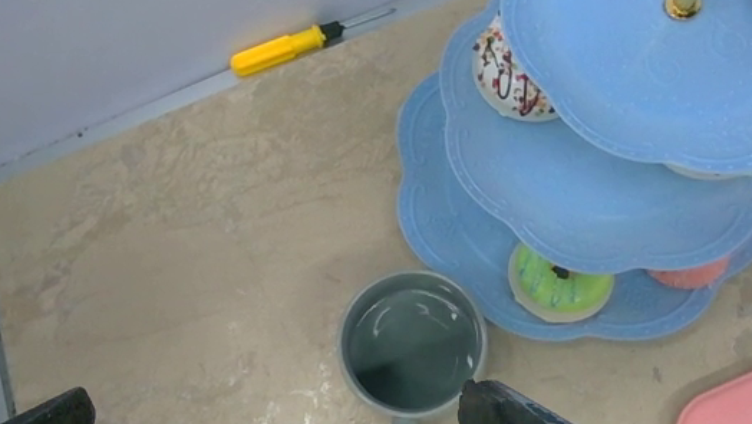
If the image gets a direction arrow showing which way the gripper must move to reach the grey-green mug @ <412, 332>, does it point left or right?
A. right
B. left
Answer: A.
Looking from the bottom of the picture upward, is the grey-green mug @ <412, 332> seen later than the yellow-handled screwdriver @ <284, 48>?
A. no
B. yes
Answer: A.
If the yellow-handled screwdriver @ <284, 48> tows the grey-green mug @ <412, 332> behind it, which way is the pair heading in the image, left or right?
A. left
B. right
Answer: A.
